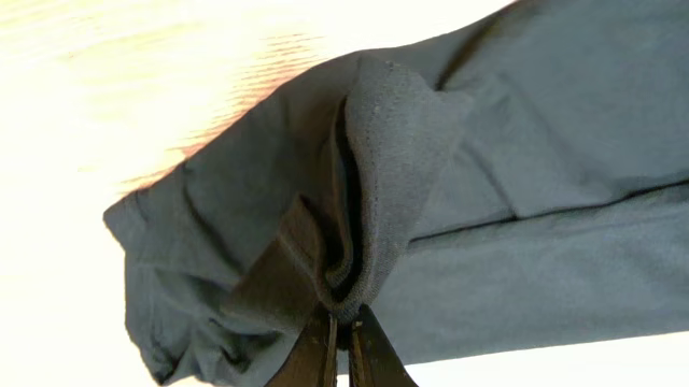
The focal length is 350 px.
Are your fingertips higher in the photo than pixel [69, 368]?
Yes.

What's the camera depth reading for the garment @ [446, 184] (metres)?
0.272 metres from the camera.

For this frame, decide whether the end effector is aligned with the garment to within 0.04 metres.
no

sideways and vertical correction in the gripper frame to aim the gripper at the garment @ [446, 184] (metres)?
Shift 0.078 metres right and 0.040 metres down.

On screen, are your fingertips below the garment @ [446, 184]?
Yes.

